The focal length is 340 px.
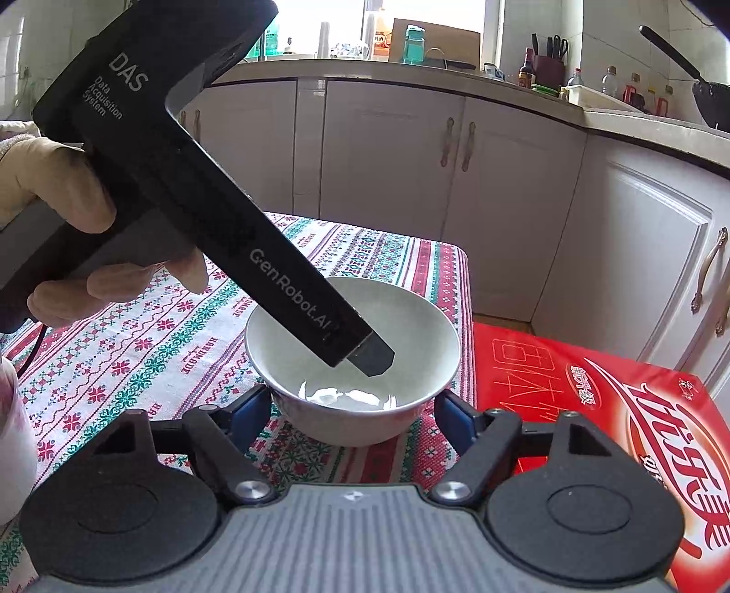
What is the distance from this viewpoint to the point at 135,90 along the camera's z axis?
71 millimetres

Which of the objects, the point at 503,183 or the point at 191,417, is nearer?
the point at 191,417

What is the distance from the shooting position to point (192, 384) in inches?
7.73

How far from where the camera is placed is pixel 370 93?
2.554 ft

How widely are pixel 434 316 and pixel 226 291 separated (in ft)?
0.623

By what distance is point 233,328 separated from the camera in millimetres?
247

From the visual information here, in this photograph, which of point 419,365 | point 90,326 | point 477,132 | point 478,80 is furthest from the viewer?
point 477,132

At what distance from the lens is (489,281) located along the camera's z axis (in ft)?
3.342

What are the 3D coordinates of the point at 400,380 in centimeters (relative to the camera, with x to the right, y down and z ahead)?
(2.5, 3.6, 17.9)

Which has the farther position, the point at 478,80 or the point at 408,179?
the point at 408,179

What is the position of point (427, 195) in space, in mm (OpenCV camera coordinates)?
(212, -335, 915)

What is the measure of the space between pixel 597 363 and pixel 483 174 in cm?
74.1

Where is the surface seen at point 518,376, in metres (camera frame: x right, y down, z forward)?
(0.129, 0.049, 0.241)

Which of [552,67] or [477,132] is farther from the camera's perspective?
[552,67]

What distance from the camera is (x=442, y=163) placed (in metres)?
0.853

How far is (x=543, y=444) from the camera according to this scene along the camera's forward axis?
8.6cm

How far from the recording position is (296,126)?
865 millimetres

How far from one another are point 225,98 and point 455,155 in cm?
70.4

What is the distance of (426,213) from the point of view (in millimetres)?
944

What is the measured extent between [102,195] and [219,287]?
0.212 meters

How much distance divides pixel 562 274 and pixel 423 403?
37.92 inches

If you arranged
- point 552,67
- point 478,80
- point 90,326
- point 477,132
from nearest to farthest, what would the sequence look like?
point 90,326 < point 478,80 < point 477,132 < point 552,67

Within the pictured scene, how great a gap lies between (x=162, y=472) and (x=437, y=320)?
0.495 feet
